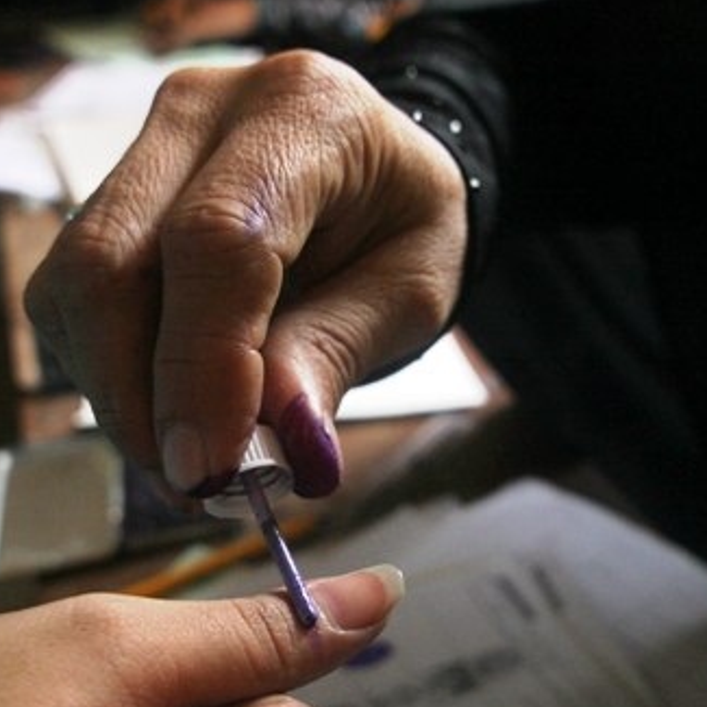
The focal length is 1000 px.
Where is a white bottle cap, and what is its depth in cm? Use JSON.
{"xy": [262, 470], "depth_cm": 19.1}
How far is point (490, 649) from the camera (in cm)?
24.0
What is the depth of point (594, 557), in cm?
26.1
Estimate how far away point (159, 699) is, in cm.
15.6
